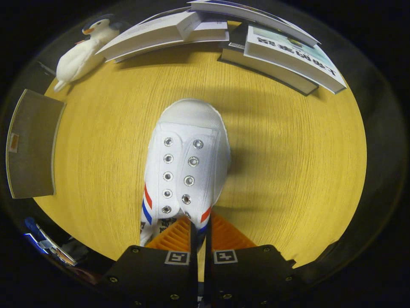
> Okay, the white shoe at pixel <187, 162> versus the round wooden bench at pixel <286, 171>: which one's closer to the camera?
The white shoe
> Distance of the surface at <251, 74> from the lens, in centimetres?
18.4 centimetres
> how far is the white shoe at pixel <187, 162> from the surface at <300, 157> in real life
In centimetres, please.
16.0 centimetres
